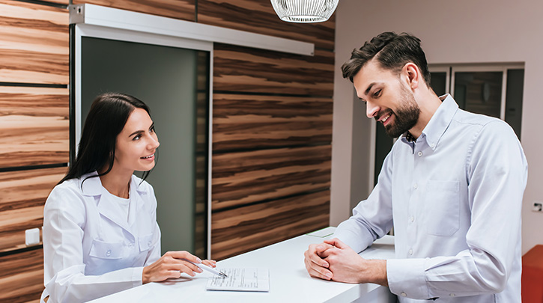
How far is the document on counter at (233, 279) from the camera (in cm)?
161.3
